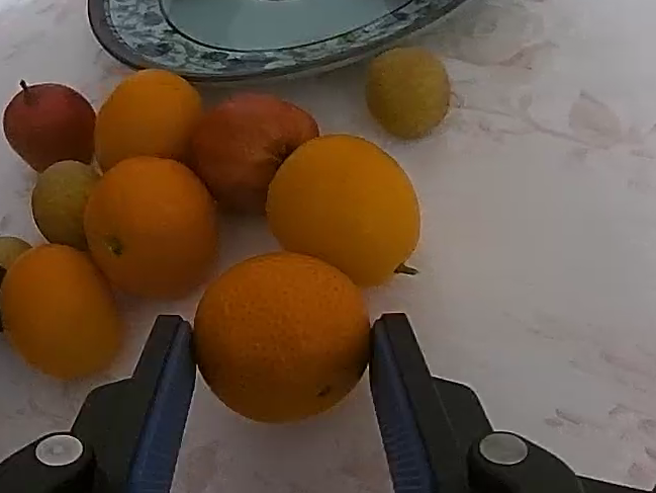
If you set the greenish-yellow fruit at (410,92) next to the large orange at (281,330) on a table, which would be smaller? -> greenish-yellow fruit
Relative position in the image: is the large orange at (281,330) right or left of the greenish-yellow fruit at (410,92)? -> left
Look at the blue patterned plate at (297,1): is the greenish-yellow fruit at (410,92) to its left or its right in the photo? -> right
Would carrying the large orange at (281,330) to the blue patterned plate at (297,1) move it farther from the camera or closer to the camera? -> farther
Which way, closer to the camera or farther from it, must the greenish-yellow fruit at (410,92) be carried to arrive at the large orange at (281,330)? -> closer
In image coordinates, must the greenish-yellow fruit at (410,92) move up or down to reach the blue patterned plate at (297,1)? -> up
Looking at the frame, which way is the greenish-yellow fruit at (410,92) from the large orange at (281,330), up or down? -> up
